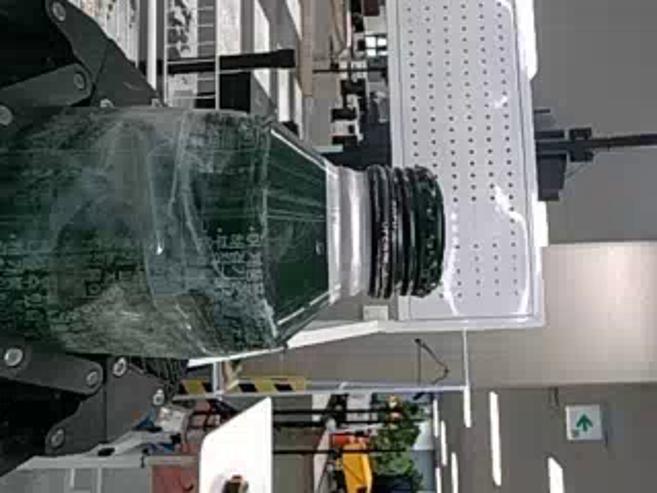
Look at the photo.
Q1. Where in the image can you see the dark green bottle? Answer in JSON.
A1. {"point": [124, 220]}

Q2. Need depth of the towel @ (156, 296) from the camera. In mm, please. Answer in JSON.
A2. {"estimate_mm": null}

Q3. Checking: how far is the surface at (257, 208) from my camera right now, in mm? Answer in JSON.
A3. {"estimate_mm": 92}

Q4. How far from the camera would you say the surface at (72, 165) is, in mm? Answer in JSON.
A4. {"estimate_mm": 98}

